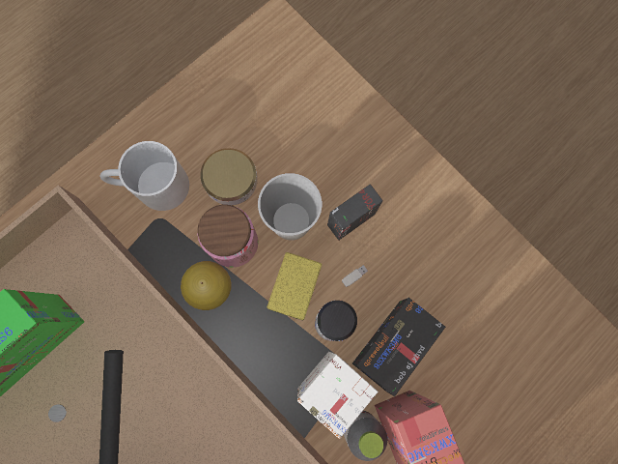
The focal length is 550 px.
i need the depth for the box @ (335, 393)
about 0.649m
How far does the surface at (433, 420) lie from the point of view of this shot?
about 0.638m
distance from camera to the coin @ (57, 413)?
about 0.818m
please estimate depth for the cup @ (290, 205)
about 0.882m
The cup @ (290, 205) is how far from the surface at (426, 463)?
about 0.432m
